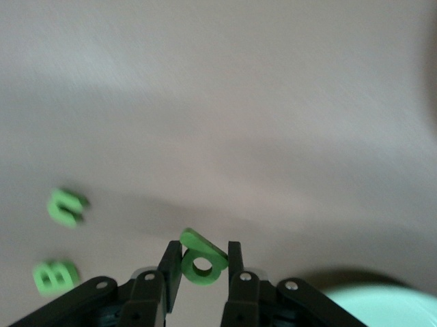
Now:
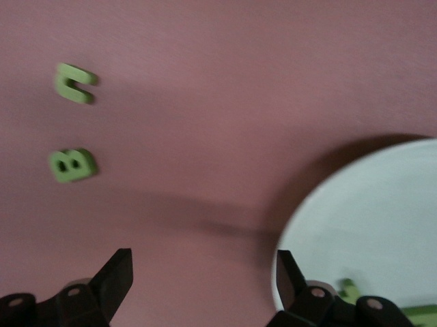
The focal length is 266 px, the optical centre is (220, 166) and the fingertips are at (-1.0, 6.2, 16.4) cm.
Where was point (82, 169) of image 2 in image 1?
[66, 283]
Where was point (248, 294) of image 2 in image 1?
out of view
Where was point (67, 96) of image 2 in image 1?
[59, 218]
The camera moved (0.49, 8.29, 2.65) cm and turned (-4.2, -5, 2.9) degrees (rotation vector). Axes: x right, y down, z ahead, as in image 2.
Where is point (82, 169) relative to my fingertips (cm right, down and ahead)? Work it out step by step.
In image 1: (66, 283)
Lens distortion: small
With the camera's turn undone = (66, 283) rotated by (4.2, 5, -2.9) degrees = (105, 262)
Disparity in y = 262 - 169 = 93 px
Pixels from centre = 262 - 166 = 96 px
Depth = (focal length × move down - pixels from centre × move ahead) / disparity = (266 × 8.29 - 96 × 2.65) / 93 = (2205.14 - 254.4) / 93 = 1950.74 / 93 = 21.0 cm
Right of the camera ≈ -11.0 cm
Down from the camera ≈ 0.2 cm
Offset = (right, down, depth) - fingertips = (-11.0, 0.2, 21.0) - (-1.0, 6.2, 16.4) = (-10.0, -6.0, 4.6) cm
Between the fingers? no
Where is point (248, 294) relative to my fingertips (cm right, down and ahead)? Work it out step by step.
In image 1: out of view, so can't triangulate
Depth ≈ 22.7 cm
Right of the camera ≈ 2.4 cm
Down from the camera ≈ 11.1 cm
Offset = (right, down, depth) - fingertips = (2.4, 11.1, 22.7) - (-1.0, 6.2, 16.4) = (3.4, 4.9, 6.3) cm
Between the fingers? no
